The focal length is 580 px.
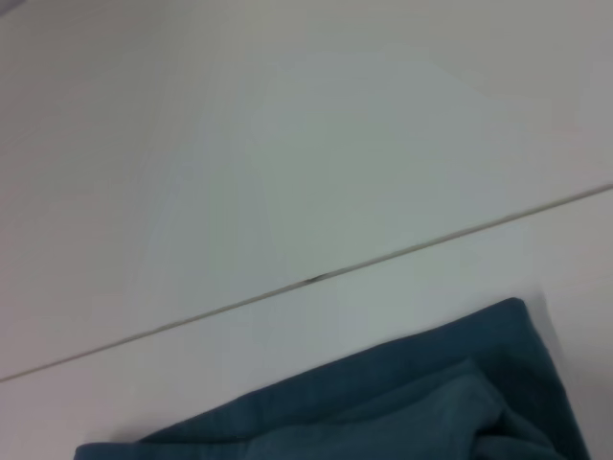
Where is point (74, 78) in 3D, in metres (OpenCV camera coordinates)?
(-0.255, -0.166, 0.628)

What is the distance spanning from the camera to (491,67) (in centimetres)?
36.2

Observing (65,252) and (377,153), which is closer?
(377,153)

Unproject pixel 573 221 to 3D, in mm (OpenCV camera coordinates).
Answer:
(128, -5, 286)

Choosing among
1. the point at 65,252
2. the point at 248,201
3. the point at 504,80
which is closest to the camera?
the point at 504,80

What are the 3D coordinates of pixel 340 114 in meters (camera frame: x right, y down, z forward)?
(0.020, -0.082, 0.405)

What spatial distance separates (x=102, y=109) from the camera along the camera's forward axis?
56.4 cm

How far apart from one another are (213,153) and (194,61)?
0.13 meters

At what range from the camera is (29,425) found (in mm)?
388

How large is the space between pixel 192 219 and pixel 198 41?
0.698ft

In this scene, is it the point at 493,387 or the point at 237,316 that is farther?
the point at 237,316

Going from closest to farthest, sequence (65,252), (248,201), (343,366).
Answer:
(343,366), (248,201), (65,252)

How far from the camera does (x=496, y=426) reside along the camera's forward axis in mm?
248

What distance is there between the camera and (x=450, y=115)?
1.172ft

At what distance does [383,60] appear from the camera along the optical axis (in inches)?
16.23

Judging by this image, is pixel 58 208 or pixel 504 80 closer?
pixel 504 80

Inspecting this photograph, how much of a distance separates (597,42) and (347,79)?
0.16 metres

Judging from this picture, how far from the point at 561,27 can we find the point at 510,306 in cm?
18.5

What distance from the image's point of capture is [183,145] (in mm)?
472

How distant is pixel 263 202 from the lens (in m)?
0.40

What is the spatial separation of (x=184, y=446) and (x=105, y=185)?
10.13 inches

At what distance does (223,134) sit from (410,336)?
239 mm

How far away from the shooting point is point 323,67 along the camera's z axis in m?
0.44
